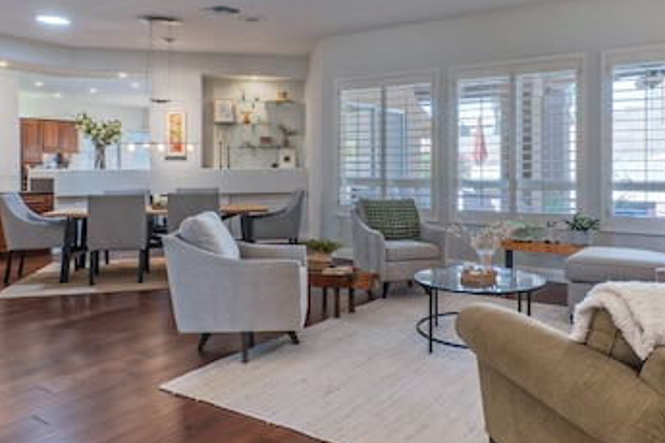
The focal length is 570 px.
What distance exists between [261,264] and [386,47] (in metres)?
4.13

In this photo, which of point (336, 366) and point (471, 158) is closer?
point (336, 366)

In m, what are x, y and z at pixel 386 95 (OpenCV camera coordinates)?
(0.64, -1.48, 6.65)

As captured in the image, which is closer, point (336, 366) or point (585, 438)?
point (585, 438)

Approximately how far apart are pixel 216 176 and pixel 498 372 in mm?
6542

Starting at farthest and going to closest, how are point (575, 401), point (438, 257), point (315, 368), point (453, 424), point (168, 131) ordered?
point (168, 131) → point (438, 257) → point (315, 368) → point (453, 424) → point (575, 401)

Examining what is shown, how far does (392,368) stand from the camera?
328 cm

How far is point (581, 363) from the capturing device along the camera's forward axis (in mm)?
1537

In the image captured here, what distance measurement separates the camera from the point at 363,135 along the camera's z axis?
22.7 ft

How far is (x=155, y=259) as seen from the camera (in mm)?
7421

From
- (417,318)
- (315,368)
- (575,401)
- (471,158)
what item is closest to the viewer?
(575,401)

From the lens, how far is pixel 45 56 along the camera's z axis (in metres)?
7.56

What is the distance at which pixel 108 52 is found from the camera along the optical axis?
7.88 m

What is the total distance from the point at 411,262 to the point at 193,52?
190 inches

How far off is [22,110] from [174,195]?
6844mm

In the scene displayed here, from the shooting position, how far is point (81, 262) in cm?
690

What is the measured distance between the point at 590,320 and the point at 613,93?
170 inches

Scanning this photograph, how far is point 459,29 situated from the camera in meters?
6.06

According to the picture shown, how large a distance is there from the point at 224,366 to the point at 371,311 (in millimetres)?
1500

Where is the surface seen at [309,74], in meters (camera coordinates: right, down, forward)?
(-0.31, -2.11, 8.15)

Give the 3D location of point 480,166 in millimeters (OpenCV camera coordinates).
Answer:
(1580, -586, 5972)

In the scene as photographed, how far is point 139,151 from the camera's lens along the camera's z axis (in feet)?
41.6

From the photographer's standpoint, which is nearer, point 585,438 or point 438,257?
point 585,438
